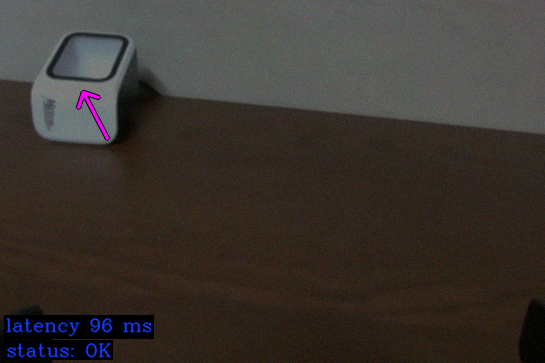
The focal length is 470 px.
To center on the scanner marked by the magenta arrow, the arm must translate left.
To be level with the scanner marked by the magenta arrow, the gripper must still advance 14.8 in.
